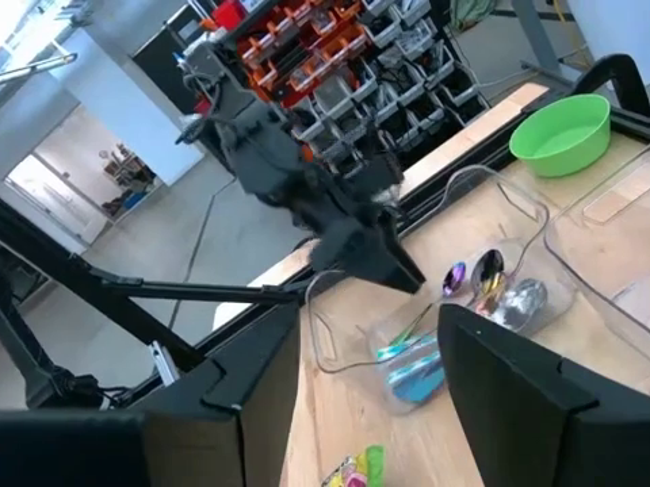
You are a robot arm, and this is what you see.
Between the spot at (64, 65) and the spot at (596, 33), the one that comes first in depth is the spot at (596, 33).
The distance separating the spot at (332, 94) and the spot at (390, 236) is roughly 6ft.
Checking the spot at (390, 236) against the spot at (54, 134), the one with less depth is the spot at (390, 236).
